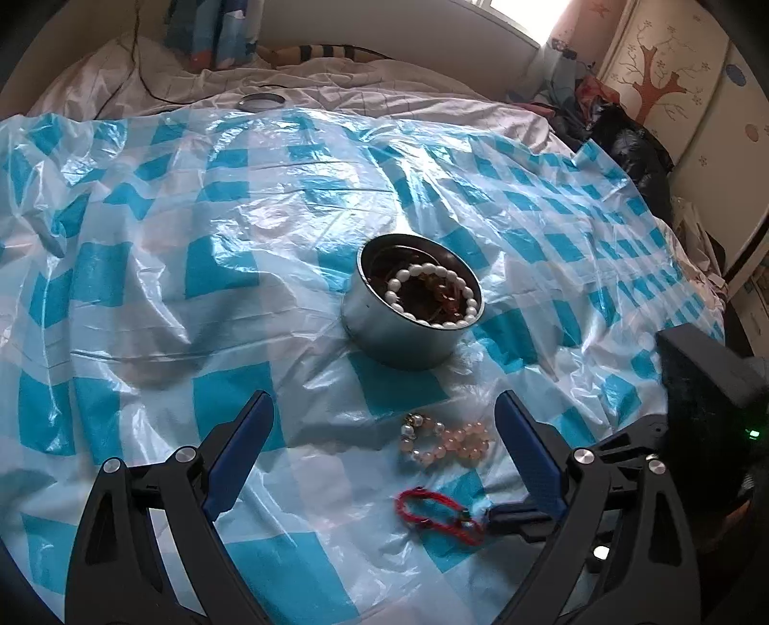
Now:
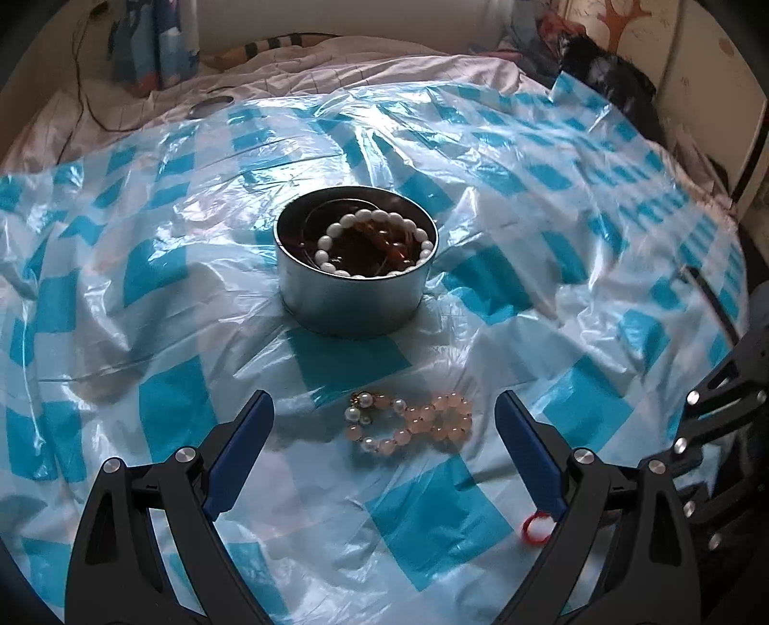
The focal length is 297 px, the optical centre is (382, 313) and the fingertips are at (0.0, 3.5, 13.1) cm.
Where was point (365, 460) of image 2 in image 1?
[408, 468]
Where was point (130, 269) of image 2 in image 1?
[192, 260]
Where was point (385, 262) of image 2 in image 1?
[439, 311]
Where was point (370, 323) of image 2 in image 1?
[420, 359]
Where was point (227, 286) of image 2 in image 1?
[299, 303]
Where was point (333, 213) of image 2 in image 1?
[397, 257]
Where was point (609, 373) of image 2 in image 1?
[589, 423]
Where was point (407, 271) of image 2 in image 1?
[460, 325]
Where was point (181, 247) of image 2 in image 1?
[248, 252]
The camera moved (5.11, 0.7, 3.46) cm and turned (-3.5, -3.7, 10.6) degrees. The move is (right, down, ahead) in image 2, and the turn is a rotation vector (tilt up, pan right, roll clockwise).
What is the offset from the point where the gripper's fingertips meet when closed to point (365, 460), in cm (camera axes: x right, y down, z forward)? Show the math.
Match in image 1: (408, 468)
Lens distortion: too large to triangulate
Estimated depth ≈ 13.2 cm
Right of the camera ≈ -0.8 cm
Down from the camera ≈ 7.2 cm
From the fingertips = (right, down, depth) - fingertips = (-0.8, 7.2, 13.2) - (0.0, 3.5, 13.1) = (-0.8, 3.7, 0.1) cm
Is that point where the fingertips would close? no
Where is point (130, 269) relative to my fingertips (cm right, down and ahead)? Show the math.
Match in image 1: (192, 260)
Lens distortion: too large to triangulate
Estimated depth ≈ 16.0 cm
Right of the camera ≈ -18.8 cm
Down from the camera ≈ -3.3 cm
From the fingertips = (right, down, depth) - fingertips = (-18.8, -3.3, 16.0) - (0.0, 3.5, 13.1) = (-18.8, -6.8, 2.9) cm
Is that point where the fingertips would close? no
